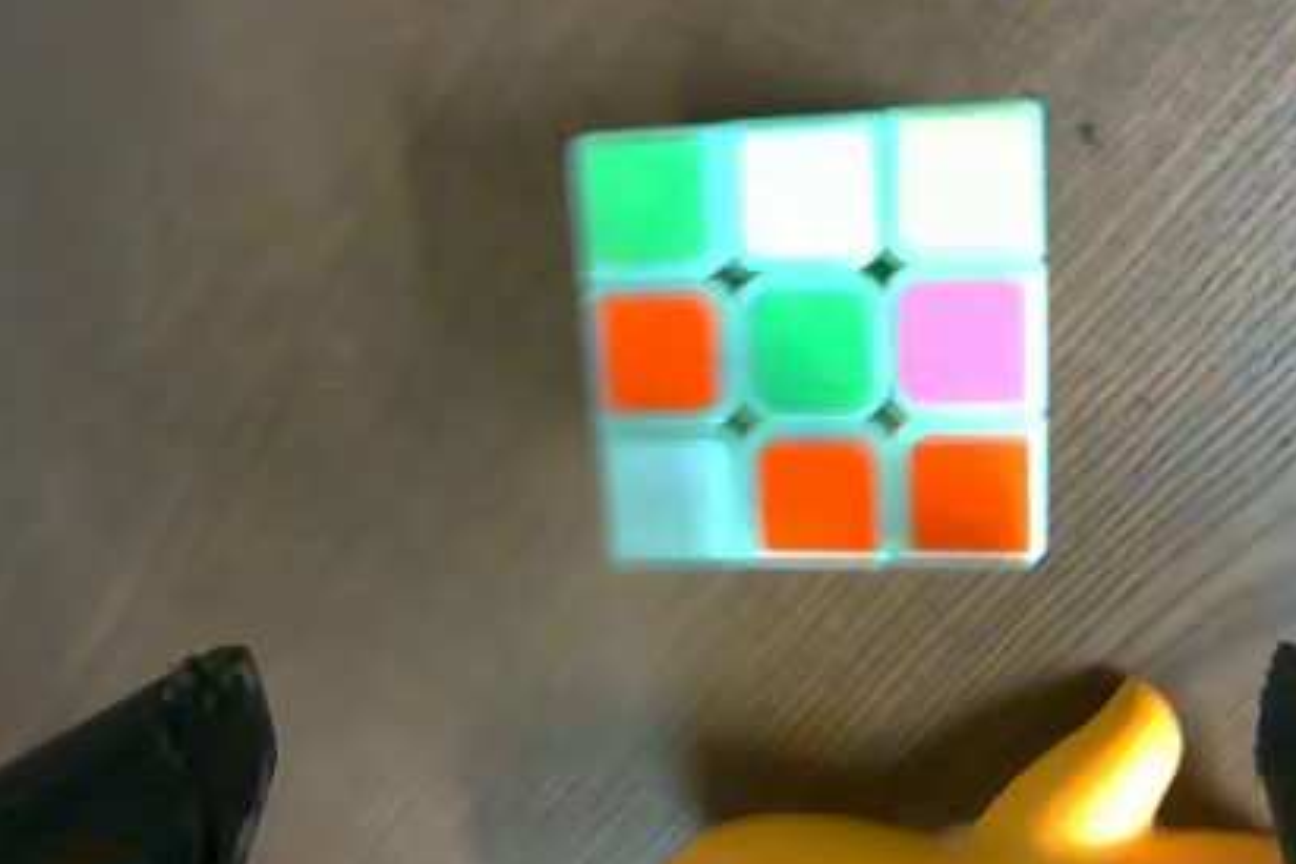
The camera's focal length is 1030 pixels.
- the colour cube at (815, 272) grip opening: 5.6 cm
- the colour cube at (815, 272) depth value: 12.3 cm
